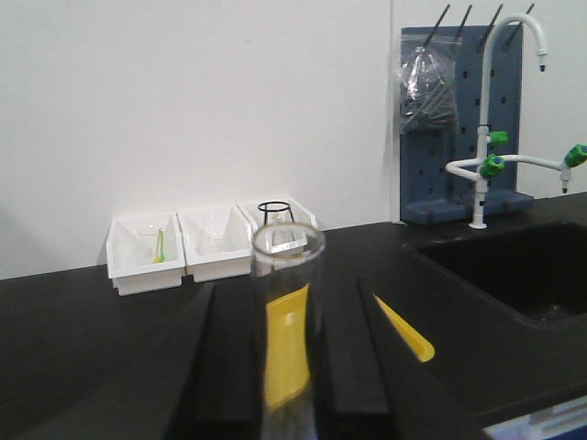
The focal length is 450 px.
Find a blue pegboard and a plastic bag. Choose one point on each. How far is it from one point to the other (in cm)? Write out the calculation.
Blue pegboard: pixel (437, 196), depth ≈ 136.9 cm
Plastic bag: pixel (426, 71), depth ≈ 122.2 cm
Offset in the image plane ≈ 34.5 cm
Depth offset = 136.9 − 122.2 = 14.7 cm
Distance = √(offset in the image plane² + depth offset²) = √(34.5² + 14.7²) = 37.5 cm
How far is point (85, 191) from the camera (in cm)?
109.1
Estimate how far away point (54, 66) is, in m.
1.010
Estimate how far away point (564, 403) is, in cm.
65.2
